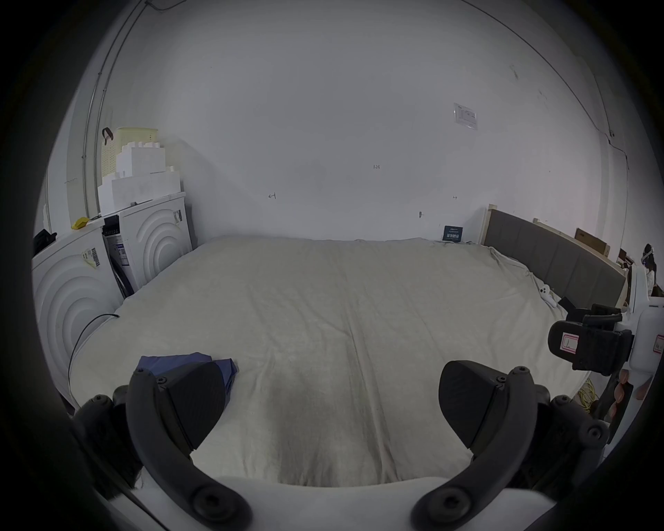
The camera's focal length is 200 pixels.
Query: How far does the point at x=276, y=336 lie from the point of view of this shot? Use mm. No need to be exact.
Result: 463
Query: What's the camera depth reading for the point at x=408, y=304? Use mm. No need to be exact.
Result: 601
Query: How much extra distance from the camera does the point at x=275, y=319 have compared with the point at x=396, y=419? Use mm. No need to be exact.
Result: 237
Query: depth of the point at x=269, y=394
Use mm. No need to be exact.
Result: 319
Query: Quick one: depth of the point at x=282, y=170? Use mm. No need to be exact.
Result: 1089
